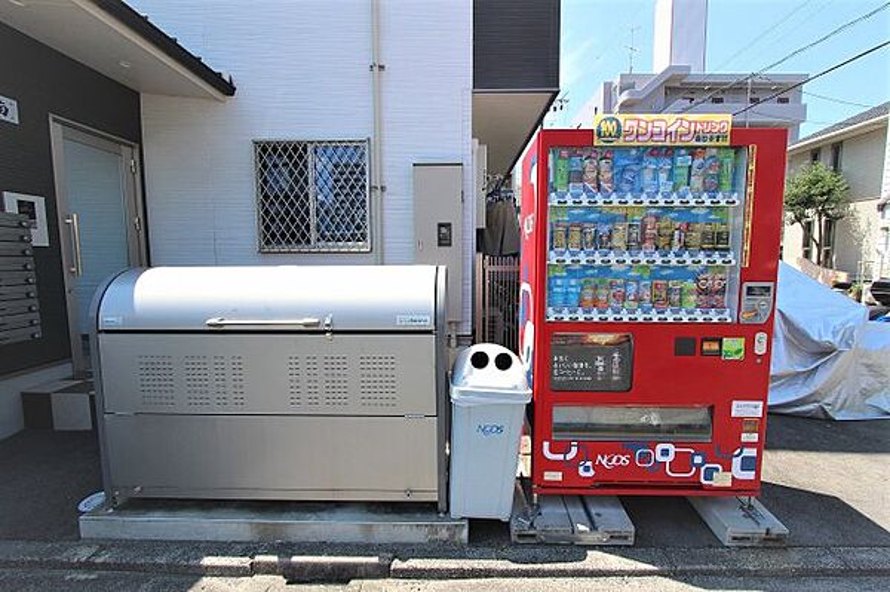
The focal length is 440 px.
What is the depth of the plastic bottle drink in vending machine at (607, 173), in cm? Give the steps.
Opposite edges: (606, 149), (606, 196)
True size ≈ 27.3 cm
Apparent size = 196 − 149 = 47 px
Depth = focal length × true size / apparent size = 440 × 27.3 / 47 = 255.6 cm
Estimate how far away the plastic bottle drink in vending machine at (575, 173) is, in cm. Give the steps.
Opposite edges: (576, 151), (576, 196)
True size ≈ 26.4 cm
Apparent size = 196 − 151 = 45 px
Depth = focal length × true size / apparent size = 440 × 26.4 / 45 = 258.1 cm
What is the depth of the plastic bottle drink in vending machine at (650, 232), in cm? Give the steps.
Opposite edges: (649, 214), (649, 251)
True size ≈ 22.4 cm
Apparent size = 251 − 214 = 37 px
Depth = focal length × true size / apparent size = 440 × 22.4 / 37 = 266.4 cm
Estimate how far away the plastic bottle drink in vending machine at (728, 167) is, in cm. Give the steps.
Opposite edges: (728, 147), (726, 192)
True size ≈ 26.0 cm
Apparent size = √((728 − 726)² + (192 − 147)²) = 45 px
Depth = focal length × true size / apparent size = 440 × 26.0 / 45 = 254.2 cm
